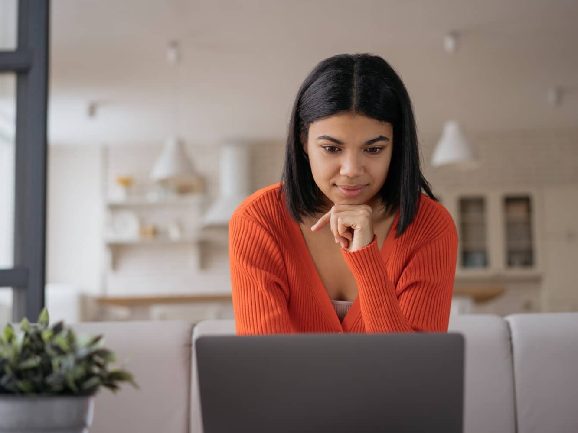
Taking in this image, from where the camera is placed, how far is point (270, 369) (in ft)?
2.86

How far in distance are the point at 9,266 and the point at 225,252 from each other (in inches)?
228

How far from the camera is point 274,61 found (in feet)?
18.6

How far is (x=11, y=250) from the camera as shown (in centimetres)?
237

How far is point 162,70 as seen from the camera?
5.82m

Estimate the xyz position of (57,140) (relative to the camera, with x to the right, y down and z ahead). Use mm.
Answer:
(-2654, -872, 7999)

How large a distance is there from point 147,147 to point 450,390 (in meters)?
7.62

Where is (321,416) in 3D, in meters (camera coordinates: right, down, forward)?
(0.04, 0.25, 0.87)

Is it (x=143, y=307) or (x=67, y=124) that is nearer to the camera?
(x=143, y=307)

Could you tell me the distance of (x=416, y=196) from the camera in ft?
5.33

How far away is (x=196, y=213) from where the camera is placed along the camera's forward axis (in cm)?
803

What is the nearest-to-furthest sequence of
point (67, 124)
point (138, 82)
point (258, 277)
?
point (258, 277)
point (138, 82)
point (67, 124)

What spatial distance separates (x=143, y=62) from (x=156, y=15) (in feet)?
3.01

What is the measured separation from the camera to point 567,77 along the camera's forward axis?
20.0 feet

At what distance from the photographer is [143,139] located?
26.2ft

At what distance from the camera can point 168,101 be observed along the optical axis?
6.69 meters

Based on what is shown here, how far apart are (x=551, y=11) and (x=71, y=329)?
4630 mm

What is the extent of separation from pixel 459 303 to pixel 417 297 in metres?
3.59

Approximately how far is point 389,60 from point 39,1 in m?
3.78

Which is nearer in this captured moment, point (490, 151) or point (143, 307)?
point (143, 307)

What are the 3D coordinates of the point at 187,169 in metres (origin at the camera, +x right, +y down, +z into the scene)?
(-0.81, -0.37, 5.52)

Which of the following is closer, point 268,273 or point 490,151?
point 268,273

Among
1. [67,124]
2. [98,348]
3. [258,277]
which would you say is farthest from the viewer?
[67,124]
